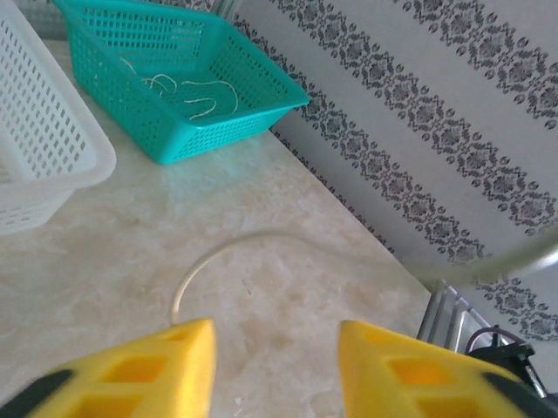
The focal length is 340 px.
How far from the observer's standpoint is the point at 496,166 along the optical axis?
1.883 feet

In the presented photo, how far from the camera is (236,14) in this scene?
751mm

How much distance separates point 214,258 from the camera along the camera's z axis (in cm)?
41.3

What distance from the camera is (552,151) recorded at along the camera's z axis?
528mm

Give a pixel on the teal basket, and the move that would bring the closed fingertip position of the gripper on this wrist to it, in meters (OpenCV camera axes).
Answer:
(174, 144), offset (-0.121, -0.117, 0.325)

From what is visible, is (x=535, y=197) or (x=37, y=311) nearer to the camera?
(x=37, y=311)

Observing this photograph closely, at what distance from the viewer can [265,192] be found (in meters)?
0.56

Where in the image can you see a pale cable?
(248, 238)

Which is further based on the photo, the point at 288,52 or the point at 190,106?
the point at 288,52

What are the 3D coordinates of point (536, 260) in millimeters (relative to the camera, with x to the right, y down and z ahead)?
(453, 84, 583)

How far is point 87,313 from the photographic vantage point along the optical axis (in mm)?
298

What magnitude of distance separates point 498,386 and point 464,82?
62.4 centimetres

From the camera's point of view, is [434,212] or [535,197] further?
[434,212]

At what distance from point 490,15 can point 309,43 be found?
0.31 meters

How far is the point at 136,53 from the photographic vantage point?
21.80 inches

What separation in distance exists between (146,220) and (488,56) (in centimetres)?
56.6

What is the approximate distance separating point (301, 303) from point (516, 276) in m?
0.43

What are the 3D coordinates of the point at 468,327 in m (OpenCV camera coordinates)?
(0.353, 0.210, 0.614)

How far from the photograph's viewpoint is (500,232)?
23.66 inches
